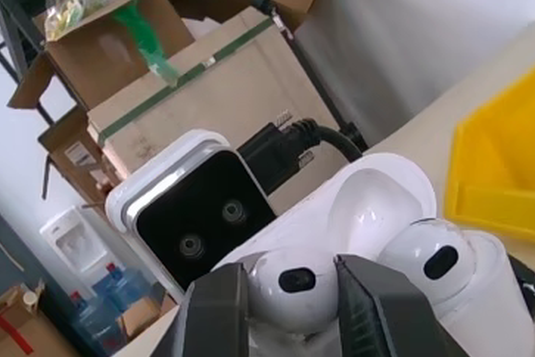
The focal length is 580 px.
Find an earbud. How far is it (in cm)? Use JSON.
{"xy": [434, 252], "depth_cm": 10.9}
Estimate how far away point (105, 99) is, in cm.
116.1
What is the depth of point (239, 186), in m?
0.187
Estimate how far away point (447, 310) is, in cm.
10.6
